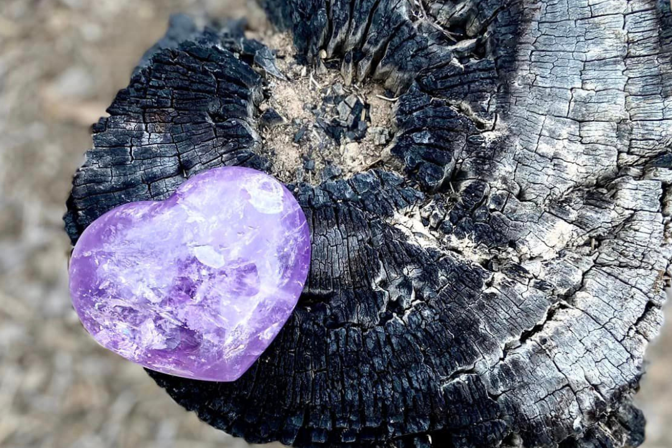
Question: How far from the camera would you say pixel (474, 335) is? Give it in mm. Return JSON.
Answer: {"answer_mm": 224}

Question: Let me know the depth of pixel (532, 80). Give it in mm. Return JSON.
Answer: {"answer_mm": 233}

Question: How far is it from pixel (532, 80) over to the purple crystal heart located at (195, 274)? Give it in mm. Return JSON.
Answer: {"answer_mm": 98}

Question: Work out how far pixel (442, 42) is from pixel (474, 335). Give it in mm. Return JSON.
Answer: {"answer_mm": 76}

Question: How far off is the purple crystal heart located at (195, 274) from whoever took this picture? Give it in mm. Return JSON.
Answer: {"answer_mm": 224}

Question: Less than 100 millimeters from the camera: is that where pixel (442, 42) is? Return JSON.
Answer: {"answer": false}

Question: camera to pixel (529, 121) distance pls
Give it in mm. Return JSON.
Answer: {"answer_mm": 232}

